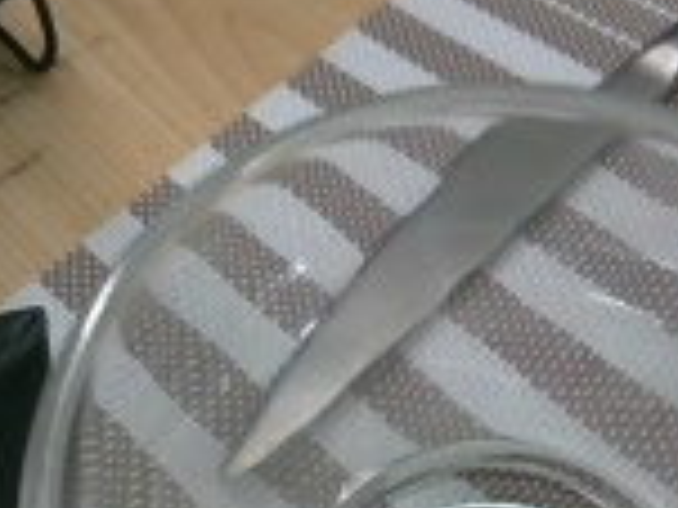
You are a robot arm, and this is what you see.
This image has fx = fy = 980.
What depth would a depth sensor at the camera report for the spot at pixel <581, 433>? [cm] 15.3cm
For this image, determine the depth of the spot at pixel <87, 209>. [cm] 20.5cm
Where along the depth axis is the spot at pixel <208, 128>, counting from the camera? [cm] 21.4cm
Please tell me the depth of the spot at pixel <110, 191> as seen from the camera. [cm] 20.7cm
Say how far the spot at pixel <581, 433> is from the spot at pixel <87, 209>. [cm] 11.1cm
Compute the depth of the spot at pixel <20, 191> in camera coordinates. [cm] 21.1cm
